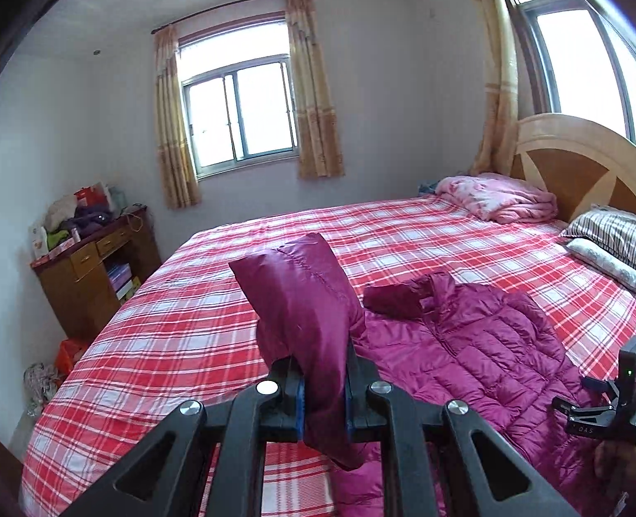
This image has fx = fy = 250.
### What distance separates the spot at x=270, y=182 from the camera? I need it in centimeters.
208.2 centimeters

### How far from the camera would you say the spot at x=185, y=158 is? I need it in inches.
73.1 inches

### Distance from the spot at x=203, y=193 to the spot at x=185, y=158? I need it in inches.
14.4 inches

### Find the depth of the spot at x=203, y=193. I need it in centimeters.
204.9 centimeters

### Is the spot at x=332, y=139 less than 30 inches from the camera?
no

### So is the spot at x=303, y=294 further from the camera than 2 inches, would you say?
yes

